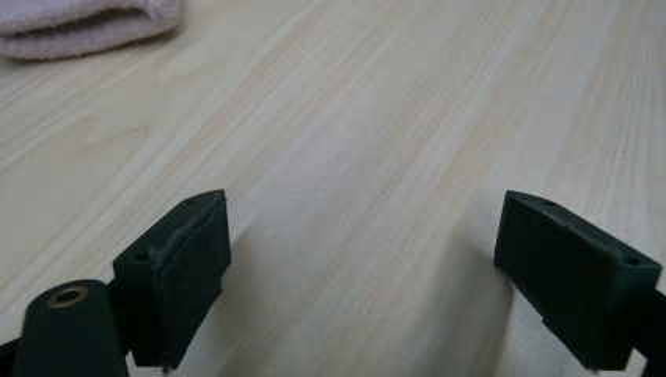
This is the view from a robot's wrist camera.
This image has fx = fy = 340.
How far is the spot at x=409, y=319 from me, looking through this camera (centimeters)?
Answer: Around 10 centimeters
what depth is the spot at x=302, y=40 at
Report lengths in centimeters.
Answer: Around 15 centimeters
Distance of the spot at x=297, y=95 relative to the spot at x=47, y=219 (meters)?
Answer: Around 0.09 meters
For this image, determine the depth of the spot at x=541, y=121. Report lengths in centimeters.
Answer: Around 13 centimeters
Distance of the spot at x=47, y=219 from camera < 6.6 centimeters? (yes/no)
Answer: No
